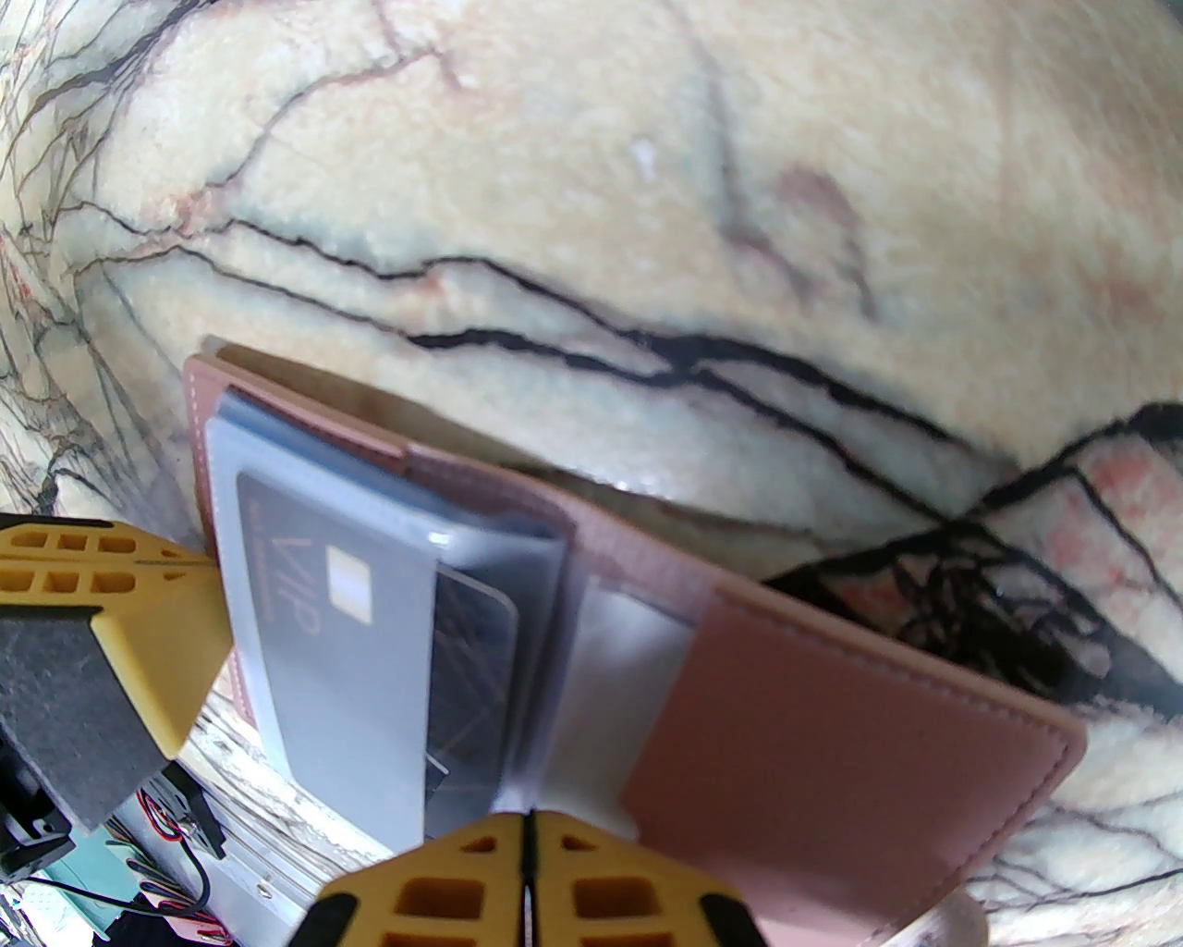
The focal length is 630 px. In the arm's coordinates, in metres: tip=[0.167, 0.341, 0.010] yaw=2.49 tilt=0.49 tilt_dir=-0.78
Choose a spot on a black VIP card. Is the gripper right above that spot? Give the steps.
Black VIP card: at (304, 592)
Spot straight below the gripper: (553, 781)
Error right in the image: about -0.042 m
Error up in the image: about 0.026 m
Image right, in the arm's axes = (cos(yaw), sin(yaw)) = (cos(2.49), sin(2.49)) = (-0.795, 0.606)
Image up, in the arm's axes = (-sin(yaw), cos(yaw)) = (-0.606, -0.795)
Move = error right * image right + error up * image up = -0.042 * (-0.795, 0.606) + 0.026 * (-0.606, -0.795) = (0.018, -0.046) m
Goal = tip + move = (0.167, 0.341) + (0.018, -0.046) = (0.185, 0.295) m
Distance to move = sqrt(0.018^2 + (-0.046)^2) = 0.049 m
Lined up (within 0.02 m)? 0.049 >= 0.02, so no
